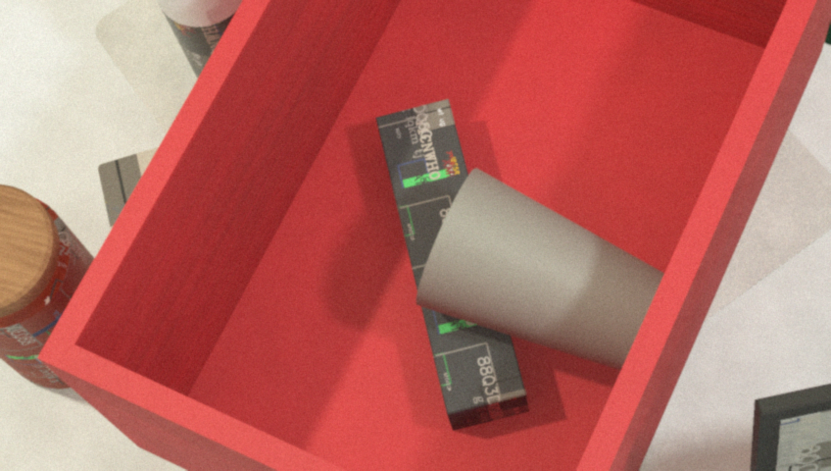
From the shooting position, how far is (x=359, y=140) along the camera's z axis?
926 mm

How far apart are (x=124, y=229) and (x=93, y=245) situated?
19.6cm

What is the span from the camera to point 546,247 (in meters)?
0.779

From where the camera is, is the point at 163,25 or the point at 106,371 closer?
the point at 106,371

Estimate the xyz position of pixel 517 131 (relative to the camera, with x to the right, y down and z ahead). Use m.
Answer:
(0.061, -0.061, 0.917)

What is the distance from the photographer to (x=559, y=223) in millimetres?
792

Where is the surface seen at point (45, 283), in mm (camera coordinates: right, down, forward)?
(-187, 24, 781)

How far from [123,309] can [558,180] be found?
278 mm

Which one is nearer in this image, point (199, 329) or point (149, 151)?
point (199, 329)

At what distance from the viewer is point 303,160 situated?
90.6cm

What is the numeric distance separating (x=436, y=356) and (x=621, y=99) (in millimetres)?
201

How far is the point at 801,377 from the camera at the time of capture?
848 millimetres

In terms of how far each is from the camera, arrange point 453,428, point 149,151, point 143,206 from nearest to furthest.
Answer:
point 143,206
point 453,428
point 149,151

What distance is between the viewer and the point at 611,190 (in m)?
0.896

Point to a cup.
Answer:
(535,275)

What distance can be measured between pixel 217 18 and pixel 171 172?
144 mm

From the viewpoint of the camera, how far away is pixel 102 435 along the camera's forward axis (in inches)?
34.64

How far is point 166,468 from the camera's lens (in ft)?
2.849
